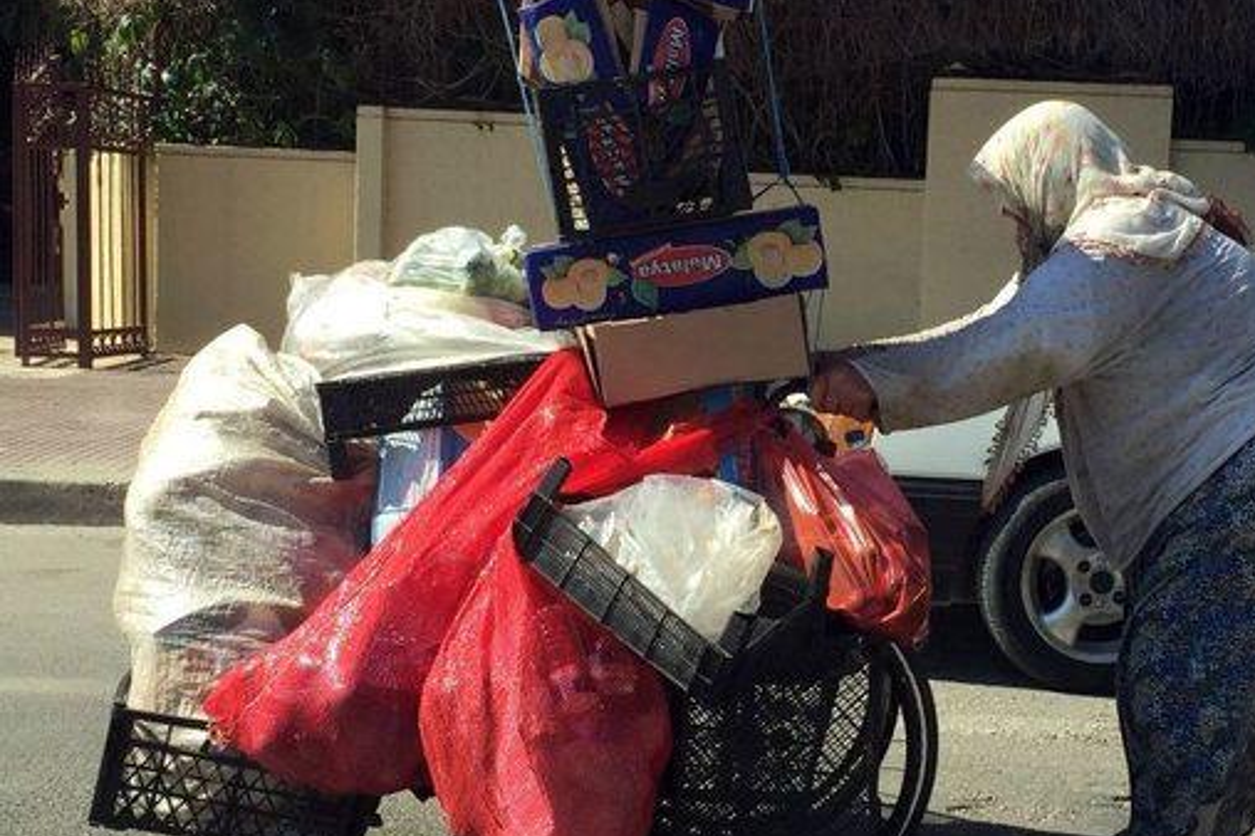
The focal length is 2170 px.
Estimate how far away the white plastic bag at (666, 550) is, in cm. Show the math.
Edges: (569, 505), (722, 635)
Real size ≈ 35.6 cm
Apparent size = √((722 - 569)² + (635 - 505)²) = 201 px
Distance = focal length × real size / apparent size = 2170 × 35.6 / 201 = 384.3 cm
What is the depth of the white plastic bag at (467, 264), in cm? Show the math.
Edges: (390, 270), (524, 269)
Real size ≈ 28.6 cm
Apparent size = √((524 - 390)² + (270 - 269)²) = 134 px
Distance = focal length × real size / apparent size = 2170 × 28.6 / 134 = 463.1 cm
